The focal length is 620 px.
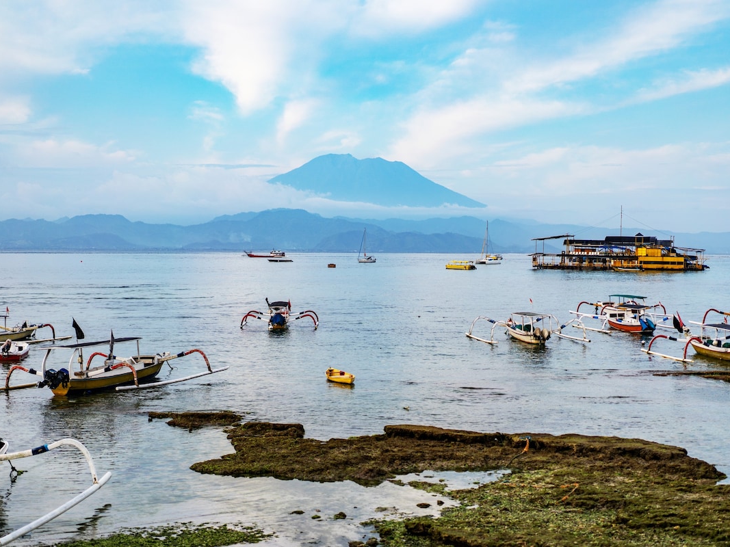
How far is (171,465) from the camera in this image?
22.1 metres

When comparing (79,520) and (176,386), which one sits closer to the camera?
(79,520)

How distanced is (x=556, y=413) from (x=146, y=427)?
19.1 m

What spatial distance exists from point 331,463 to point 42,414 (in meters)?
17.2

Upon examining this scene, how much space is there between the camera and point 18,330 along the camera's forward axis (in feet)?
185

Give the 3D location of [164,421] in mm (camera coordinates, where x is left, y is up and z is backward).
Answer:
(9182, -6795, -28530)

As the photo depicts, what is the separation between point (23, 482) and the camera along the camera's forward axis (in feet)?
68.2

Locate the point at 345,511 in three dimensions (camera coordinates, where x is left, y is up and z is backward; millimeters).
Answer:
(547, -6810, -17743)

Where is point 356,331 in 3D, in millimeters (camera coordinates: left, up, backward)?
(847, -6100, -64456)

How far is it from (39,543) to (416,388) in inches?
912

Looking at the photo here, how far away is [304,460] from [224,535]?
573cm

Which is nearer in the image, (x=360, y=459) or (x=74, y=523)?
(x=74, y=523)

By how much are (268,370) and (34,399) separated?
570 inches

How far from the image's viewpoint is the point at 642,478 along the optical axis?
1880cm

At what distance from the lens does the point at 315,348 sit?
5354 cm

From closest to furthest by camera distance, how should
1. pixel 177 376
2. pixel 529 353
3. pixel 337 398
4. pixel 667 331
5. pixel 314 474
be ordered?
pixel 314 474
pixel 337 398
pixel 177 376
pixel 529 353
pixel 667 331

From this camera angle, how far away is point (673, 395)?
33345 millimetres

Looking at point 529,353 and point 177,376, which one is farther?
point 529,353

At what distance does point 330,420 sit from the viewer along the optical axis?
2870cm

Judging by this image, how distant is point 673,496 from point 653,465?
319 centimetres

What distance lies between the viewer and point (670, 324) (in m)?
68.3

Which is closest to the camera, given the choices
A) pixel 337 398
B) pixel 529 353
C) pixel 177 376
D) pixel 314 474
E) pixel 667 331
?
pixel 314 474

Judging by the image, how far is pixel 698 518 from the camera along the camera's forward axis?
15081 mm
